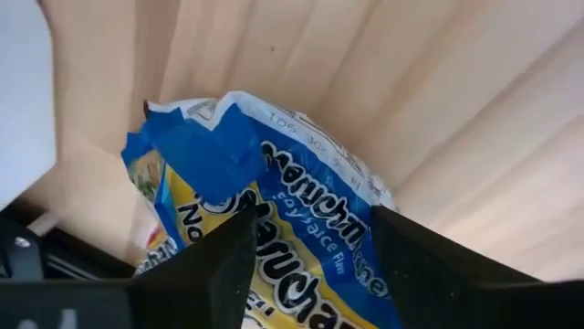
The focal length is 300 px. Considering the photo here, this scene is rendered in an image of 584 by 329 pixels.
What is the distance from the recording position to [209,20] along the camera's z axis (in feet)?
0.36

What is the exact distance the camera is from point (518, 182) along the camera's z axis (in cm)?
12.2

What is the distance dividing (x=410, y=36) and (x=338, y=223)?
68 millimetres

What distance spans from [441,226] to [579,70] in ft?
0.27

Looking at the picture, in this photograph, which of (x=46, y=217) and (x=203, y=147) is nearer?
(x=203, y=147)

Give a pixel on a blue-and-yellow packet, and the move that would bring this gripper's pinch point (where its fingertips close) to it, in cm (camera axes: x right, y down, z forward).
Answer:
(273, 228), offset (-1.6, 0.3, -0.7)

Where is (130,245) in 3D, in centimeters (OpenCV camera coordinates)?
(-12.0, 5.9, 22.1)

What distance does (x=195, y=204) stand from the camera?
0.10m

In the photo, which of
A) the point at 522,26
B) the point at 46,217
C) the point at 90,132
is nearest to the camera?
the point at 522,26

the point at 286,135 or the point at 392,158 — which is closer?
the point at 286,135

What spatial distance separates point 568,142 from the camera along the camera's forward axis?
0.355 feet

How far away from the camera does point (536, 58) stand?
95mm

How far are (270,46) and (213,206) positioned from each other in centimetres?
6.3

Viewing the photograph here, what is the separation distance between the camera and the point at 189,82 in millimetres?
128

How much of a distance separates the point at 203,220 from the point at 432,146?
0.10m

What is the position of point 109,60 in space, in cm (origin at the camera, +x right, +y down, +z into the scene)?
(-8.0, -4.7, 13.1)

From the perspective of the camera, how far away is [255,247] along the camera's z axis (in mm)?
97

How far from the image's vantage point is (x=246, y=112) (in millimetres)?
98
